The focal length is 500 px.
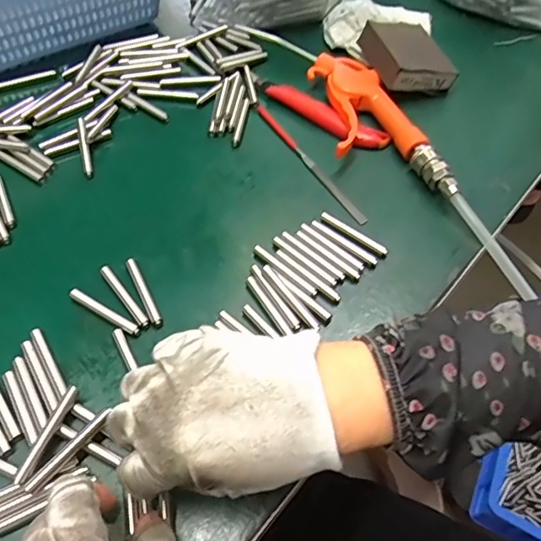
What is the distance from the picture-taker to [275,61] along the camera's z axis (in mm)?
513

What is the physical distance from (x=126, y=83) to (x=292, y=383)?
36.9 cm

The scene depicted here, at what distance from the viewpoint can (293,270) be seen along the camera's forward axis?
0.36 metres

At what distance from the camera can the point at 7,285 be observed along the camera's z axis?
35.8 centimetres

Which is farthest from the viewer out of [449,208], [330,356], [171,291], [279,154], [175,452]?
[279,154]

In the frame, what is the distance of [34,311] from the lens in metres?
0.34

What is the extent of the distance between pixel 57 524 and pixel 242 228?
9.14 inches

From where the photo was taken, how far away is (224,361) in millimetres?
243

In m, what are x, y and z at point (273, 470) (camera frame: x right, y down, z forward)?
(0.001, 0.090, 0.225)

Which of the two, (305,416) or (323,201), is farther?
(323,201)

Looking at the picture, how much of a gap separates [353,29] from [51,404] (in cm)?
45.4

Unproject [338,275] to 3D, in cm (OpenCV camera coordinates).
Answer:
(4.8, 0.4, 35.8)

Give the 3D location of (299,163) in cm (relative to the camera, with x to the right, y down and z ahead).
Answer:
(2.5, -9.2, 43.1)

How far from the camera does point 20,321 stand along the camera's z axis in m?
0.34

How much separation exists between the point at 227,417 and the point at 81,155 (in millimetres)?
295

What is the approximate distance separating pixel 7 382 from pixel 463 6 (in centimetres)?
57.4

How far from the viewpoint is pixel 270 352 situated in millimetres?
248

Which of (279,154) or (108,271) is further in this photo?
(279,154)

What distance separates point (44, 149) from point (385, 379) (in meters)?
0.35

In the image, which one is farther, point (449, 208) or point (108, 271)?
point (449, 208)

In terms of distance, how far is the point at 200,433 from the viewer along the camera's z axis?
22.2 cm

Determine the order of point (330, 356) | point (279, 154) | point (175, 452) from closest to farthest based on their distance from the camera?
point (175, 452), point (330, 356), point (279, 154)

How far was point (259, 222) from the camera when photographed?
0.39 meters
